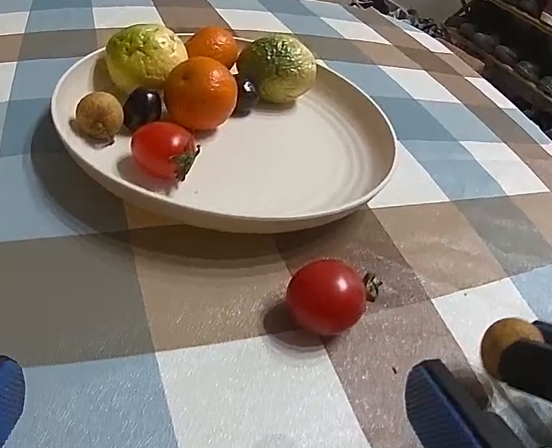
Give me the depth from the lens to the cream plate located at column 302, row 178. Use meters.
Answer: 0.254 meters
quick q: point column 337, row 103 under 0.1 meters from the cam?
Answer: Nope
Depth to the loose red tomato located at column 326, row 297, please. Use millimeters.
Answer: 170 millimeters
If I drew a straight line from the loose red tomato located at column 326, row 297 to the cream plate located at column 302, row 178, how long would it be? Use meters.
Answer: 0.099 meters
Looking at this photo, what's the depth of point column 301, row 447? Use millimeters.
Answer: 147 millimeters
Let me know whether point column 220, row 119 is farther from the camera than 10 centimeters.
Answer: Yep
